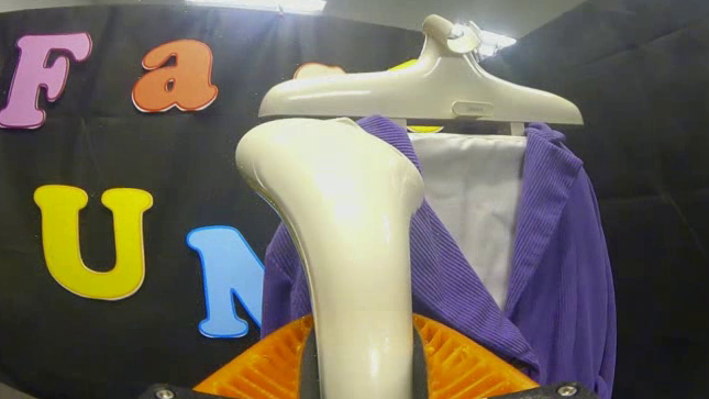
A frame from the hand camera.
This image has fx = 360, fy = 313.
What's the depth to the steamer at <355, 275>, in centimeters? 11.9
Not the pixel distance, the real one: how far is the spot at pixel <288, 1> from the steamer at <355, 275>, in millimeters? 3141
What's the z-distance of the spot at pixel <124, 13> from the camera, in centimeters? 73.6
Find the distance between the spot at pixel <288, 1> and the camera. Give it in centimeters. 254.9
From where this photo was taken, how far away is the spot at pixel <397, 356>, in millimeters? 109
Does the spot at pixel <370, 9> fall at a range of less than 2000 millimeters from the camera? No.
